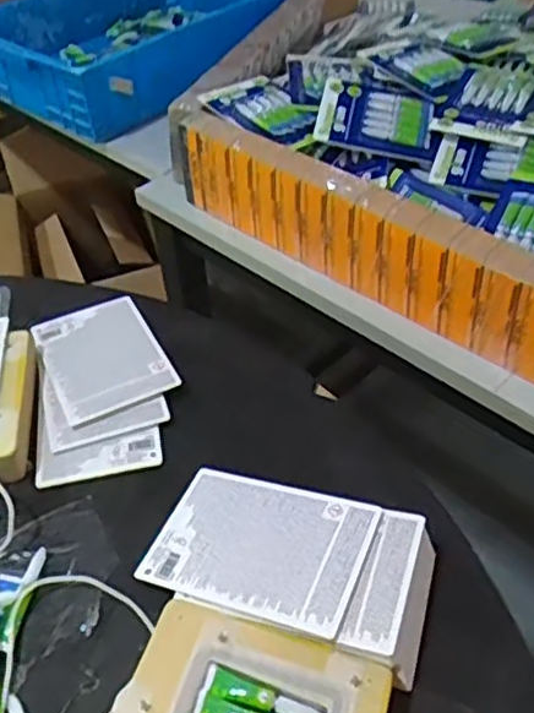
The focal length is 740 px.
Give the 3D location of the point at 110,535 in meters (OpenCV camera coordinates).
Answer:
(-0.132, 0.151, 0.637)

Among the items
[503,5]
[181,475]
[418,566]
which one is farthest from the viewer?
[503,5]

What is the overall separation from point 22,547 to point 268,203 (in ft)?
1.514

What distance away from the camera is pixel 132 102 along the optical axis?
113.4cm

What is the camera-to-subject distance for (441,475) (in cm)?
158.3

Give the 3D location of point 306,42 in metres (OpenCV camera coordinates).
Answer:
(0.067, -0.527, 1.218)

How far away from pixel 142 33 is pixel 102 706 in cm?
120.1

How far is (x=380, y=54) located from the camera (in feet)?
3.386

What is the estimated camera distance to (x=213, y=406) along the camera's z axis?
72.8 cm

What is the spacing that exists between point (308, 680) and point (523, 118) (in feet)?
2.250

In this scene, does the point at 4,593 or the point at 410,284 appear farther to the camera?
the point at 410,284

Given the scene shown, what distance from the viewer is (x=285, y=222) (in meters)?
0.863

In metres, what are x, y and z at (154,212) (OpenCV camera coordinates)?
(-0.155, -0.198, 1.012)

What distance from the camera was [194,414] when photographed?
0.729 metres

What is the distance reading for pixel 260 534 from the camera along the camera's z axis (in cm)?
60.0

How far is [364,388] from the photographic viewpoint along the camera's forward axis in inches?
59.75

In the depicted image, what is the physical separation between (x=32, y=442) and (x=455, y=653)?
410mm

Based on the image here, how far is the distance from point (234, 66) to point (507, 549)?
100.0 centimetres

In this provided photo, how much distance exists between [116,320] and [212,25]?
60.8 centimetres

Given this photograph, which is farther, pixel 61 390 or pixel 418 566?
pixel 61 390

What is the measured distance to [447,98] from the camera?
929 mm

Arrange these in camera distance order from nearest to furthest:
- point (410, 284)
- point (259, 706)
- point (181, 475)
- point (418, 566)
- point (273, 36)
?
point (259, 706)
point (418, 566)
point (181, 475)
point (410, 284)
point (273, 36)
